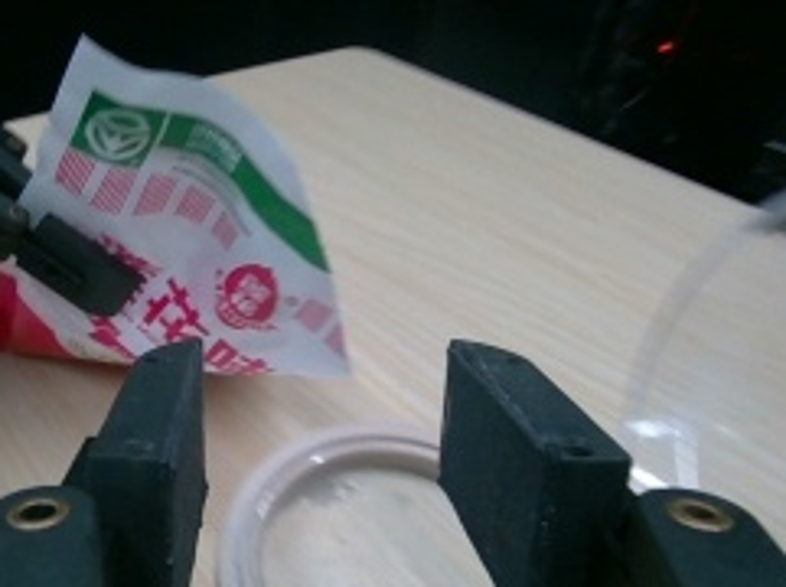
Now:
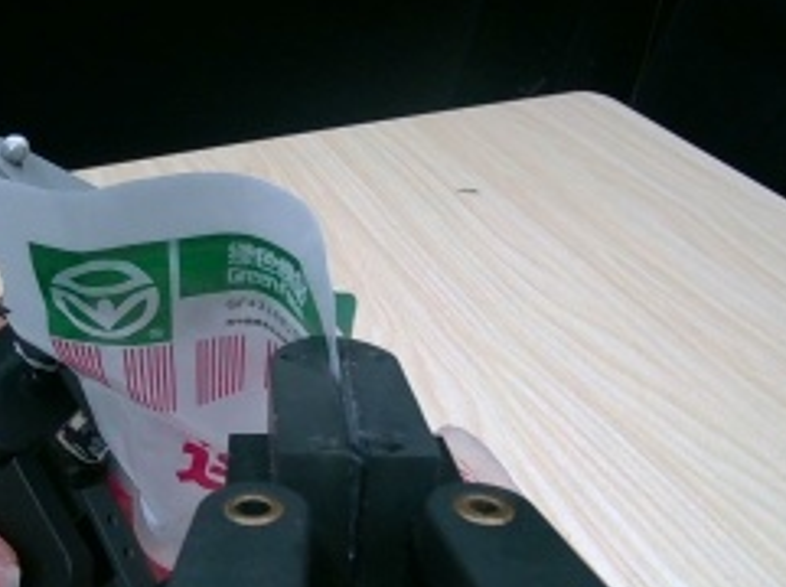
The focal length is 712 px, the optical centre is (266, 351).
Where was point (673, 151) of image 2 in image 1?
[424, 85]
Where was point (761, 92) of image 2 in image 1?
[520, 62]
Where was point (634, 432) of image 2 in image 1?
[399, 282]
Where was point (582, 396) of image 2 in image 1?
[355, 263]
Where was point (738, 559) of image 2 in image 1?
hidden
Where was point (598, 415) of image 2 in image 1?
[369, 274]
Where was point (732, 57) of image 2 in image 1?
[491, 34]
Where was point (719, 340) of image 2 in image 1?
[465, 211]
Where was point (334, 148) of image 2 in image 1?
hidden
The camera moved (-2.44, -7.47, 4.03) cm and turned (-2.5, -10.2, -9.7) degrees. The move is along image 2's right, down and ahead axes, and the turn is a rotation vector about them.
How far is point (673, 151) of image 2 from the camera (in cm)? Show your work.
Same point in image 1: (424, 85)
Lens distortion: small
Without the rotation = (424, 85) rotated by (2.5, 10.2, 9.7) degrees = (618, 75)
Shift in y = 75 − 151 = -76 px
Pixels from centre = 75 − 351 = -276 px
Depth = (focal length × move down − pixels from centre × move ahead) ÷ shift = (712 × (-7.47) − (-276) × 4.03) ÷ (-76) = (-5318.64 − (-1112.28)) ÷ (-76) = -4206.36 ÷ (-76) = 55.3 cm
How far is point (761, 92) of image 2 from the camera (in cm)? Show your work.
Same point in image 1: (520, 62)
Lens distortion: small
Without the rotation = (520, 62) rotated by (2.5, 10.2, 9.7) degrees = (736, 60)
Shift in y = 60 − 92 = -32 px
Pixels from centre = 60 − 351 = -291 px
Depth = (focal length × move down − pixels from centre × move ahead) ÷ shift = (712 × (-7.47) − (-291) × 4.03) ÷ (-32) = (-5318.64 − (-1172.73)) ÷ (-32) = -4145.91 ÷ (-32) = 129.6 cm
